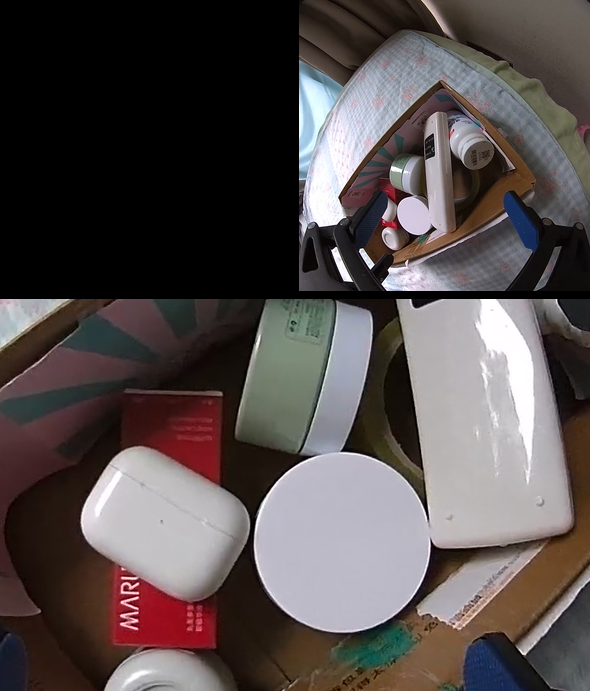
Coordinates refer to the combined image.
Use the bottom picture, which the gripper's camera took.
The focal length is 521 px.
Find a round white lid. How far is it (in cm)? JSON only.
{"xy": [341, 544], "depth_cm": 18.8}
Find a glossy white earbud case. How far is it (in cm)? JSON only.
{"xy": [164, 534], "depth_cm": 17.7}
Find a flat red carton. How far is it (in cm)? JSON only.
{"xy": [172, 612], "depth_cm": 19.3}
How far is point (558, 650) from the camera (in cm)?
23.2
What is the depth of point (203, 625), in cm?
19.4
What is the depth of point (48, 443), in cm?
20.6
